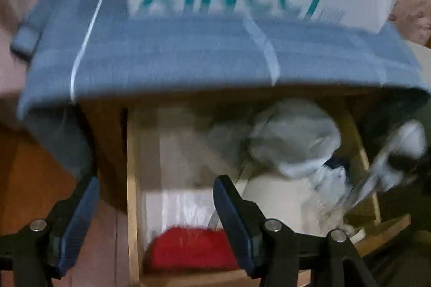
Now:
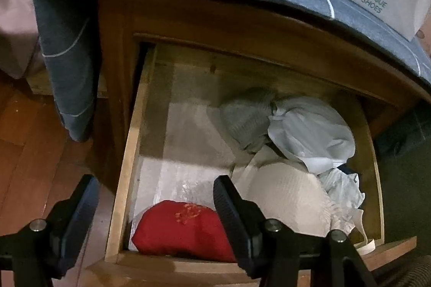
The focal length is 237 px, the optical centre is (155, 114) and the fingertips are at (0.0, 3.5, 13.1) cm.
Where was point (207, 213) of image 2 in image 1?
[206, 233]
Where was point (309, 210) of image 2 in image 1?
[299, 211]
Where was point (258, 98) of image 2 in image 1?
[238, 116]
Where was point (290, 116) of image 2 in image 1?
[270, 127]
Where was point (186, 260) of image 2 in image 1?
[196, 274]
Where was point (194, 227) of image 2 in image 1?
[197, 246]
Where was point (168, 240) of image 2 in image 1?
[178, 261]
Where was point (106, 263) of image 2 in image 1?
out of view
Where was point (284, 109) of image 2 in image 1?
[263, 122]
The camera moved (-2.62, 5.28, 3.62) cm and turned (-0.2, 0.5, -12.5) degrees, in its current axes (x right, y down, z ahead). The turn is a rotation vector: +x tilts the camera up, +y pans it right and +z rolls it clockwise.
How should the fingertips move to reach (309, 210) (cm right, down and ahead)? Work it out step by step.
Match in image 1: (299, 211)
Lens distortion: too large to triangulate
Estimated depth ≈ 21.1 cm
Right of the camera ≈ 17.5 cm
Down from the camera ≈ 10.9 cm
From the fingertips = (right, down, depth) − fingertips = (17.5, 10.9, 21.1) − (0.0, 3.5, 13.1) = (17.5, 7.4, 8.0) cm
Would closing now pinch that exact spot? no
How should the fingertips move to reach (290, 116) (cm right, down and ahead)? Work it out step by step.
Match in image 1: (270, 127)
Lens distortion: too large to triangulate
Estimated depth ≈ 29.1 cm
Right of the camera ≈ 18.8 cm
Down from the camera ≈ 0.4 cm
From the fingertips = (right, down, depth) − fingertips = (18.8, 0.4, 29.1) − (0.0, 3.5, 13.1) = (18.8, -3.1, 16.0) cm
Would closing now pinch that exact spot? no
